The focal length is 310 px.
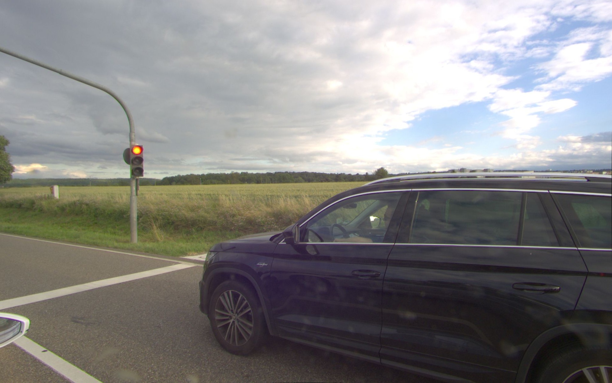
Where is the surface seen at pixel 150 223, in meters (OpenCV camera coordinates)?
(-7.96, 1.28, 16.01)

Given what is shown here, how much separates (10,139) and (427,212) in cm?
5184

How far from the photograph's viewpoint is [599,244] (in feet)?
5.42

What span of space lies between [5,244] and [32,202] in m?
20.1

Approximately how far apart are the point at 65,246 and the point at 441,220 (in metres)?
12.0

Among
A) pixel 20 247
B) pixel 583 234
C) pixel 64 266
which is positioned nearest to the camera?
pixel 583 234

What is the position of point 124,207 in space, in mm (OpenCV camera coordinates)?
(-10364, 570, 17834)

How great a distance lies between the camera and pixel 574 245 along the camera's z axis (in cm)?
177

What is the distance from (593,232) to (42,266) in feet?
30.8

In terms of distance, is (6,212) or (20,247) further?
(6,212)

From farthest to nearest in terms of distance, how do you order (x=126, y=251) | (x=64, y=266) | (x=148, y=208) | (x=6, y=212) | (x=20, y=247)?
(x=6, y=212)
(x=148, y=208)
(x=20, y=247)
(x=126, y=251)
(x=64, y=266)

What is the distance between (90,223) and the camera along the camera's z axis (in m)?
18.9

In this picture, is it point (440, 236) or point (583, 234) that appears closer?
point (583, 234)

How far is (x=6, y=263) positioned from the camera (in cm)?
752

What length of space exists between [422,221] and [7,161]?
161ft

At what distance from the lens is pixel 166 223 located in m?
15.1

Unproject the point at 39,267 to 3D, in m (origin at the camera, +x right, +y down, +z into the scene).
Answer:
(-6.01, 1.51, 7.04)

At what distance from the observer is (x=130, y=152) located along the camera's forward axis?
454 inches

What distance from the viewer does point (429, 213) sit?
91.7 inches

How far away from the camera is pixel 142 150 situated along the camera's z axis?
11.4 meters

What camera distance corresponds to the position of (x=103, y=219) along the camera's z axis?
62.5 ft

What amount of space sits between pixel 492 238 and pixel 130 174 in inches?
470

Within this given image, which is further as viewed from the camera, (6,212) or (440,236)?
(6,212)
